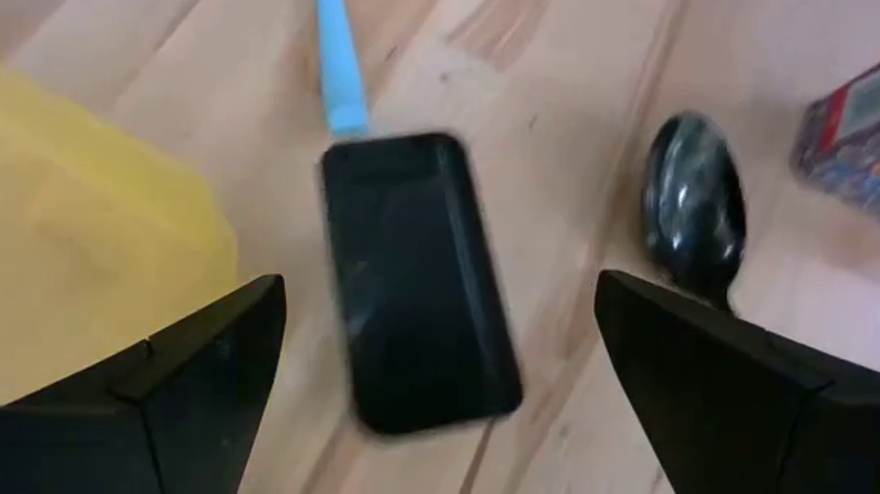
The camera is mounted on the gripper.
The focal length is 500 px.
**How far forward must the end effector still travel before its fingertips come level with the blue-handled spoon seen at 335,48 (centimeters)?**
I'd say 10.5 cm.

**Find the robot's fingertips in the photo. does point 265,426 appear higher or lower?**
In the photo, point 265,426 appears lower than the robot's fingertips.

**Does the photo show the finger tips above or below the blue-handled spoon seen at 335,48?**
The finger tips appear below the blue-handled spoon seen at 335,48 in the photo.

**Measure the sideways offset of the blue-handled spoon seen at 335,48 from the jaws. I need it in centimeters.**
3.8 cm left, roughly.

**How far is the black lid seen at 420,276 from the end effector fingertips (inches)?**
Something like 0.8 in.

